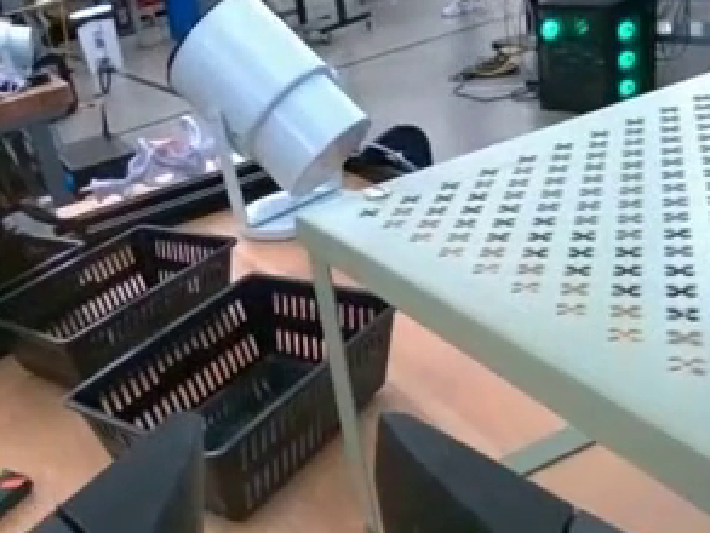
Prompt: Does pixel (502, 39) appear deeper in the image than pixel (476, 136)?
Options: No | Yes
Response: Yes

Prompt: Depth of pixel (483, 248) from the viewer?
Options: 1.8m | 0.2m | 0.9m | 0.5m
Response: 0.2m

Prompt: What's the distance to pixel (616, 23) from the camera position?
Options: 1.3m | 3.5m | 2.1m
Response: 3.5m

Prompt: How much distance lies between pixel (483, 248) and pixel (623, 86), point to point?
Options: 5.6m | 3.6m
Response: 3.6m

Prompt: Need the closer of pixel (367, 30) and pixel (670, 364) to the camera.
Options: pixel (367, 30) | pixel (670, 364)
Response: pixel (670, 364)

